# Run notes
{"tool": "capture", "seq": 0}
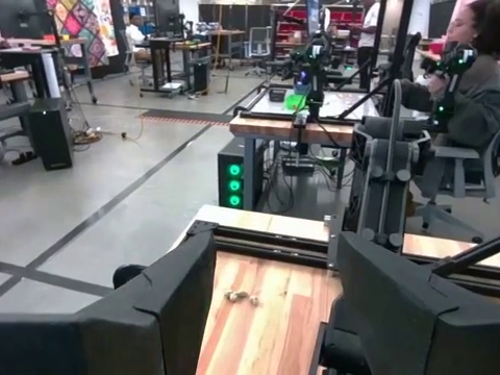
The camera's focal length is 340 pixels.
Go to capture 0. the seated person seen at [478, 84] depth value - 5.3 feet
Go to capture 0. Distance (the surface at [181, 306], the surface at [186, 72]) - 20.5 feet
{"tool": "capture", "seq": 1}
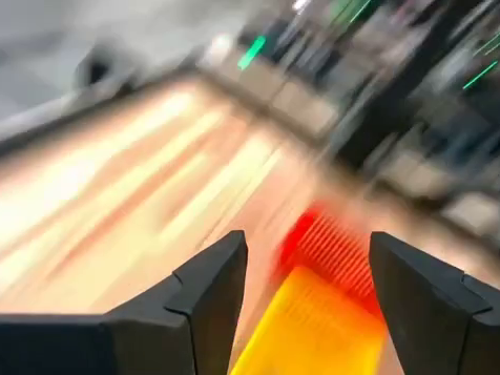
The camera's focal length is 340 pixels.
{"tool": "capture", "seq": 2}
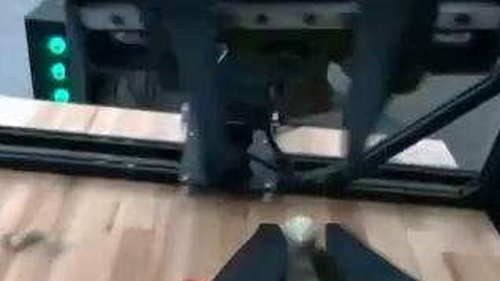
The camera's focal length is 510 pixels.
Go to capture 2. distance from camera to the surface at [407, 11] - 0.6 feet
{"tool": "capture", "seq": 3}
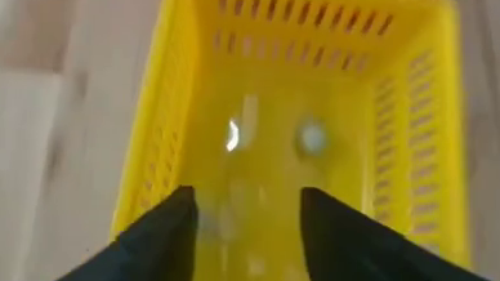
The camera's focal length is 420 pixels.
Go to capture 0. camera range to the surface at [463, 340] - 0.2 feet
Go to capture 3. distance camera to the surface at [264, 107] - 0.7 feet
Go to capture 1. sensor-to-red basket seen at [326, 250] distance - 1.5 feet
